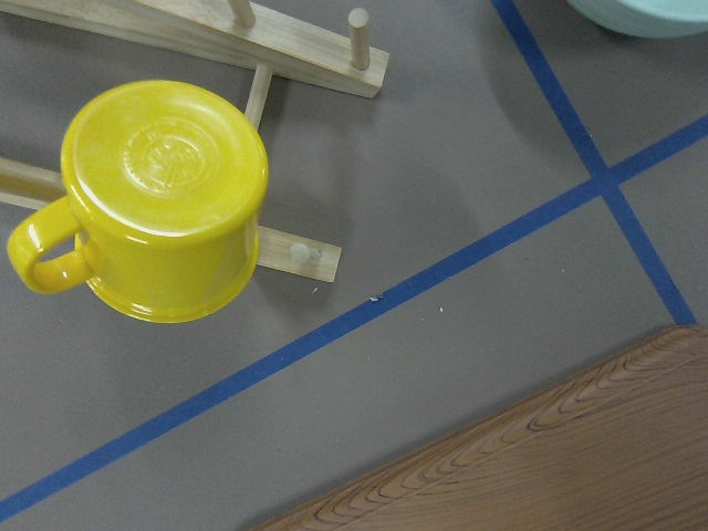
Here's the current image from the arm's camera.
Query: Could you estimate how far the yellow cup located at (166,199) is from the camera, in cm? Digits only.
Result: 16.5
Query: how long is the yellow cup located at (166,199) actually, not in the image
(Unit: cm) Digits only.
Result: 9.3
